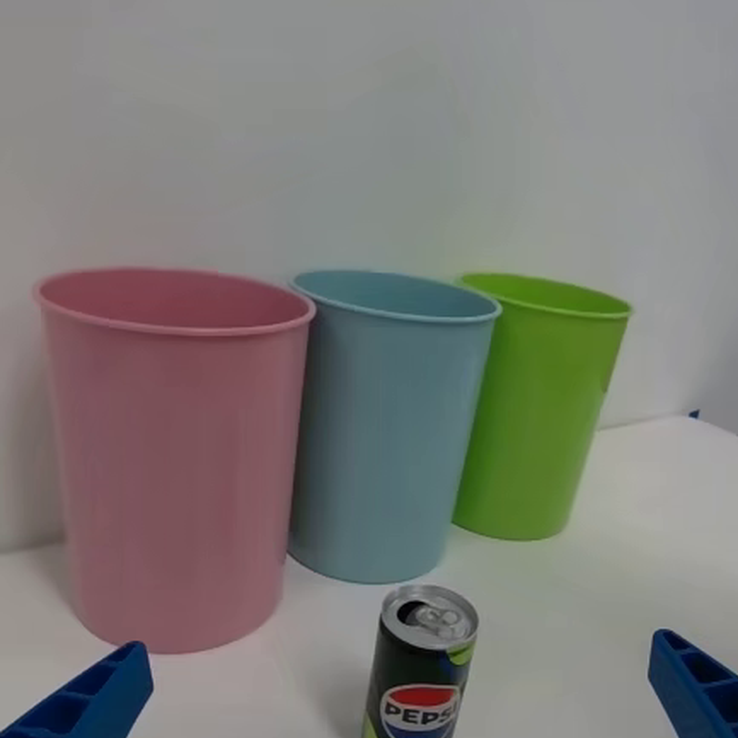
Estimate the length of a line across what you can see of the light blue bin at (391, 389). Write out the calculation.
Actual span ≈ 26.1 cm
Opposite edges: (393, 580), (397, 275)
Span in pixels = √((397 − 393)² + (580 − 275)²) = 305 px
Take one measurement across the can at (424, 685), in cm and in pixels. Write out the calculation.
Actual span ≈ 5.0 cm
Opposite edges: (369, 677), (462, 692)
Span in pixels = √((462 − 369)² + (692 − 677)²) = 94 px
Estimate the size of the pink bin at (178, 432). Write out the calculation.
Actual span ≈ 26.5 cm
Opposite edges: (175, 271), (175, 651)
Span in pixels = 651 − 271 = 380 px
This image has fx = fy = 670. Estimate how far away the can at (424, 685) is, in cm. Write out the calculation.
Distance from the camera = focal length × actual span ÷ span in pixels = 670 × 5.0 ÷ 94 = 35.6 cm
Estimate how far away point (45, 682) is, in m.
0.409
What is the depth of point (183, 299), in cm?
48.3
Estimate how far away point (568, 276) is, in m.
0.745
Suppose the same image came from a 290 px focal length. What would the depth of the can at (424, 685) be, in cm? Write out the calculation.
Distance from the camera = focal length × actual span ÷ span in pixels = 290 × 5.0 ÷ 94 = 15.4 cm
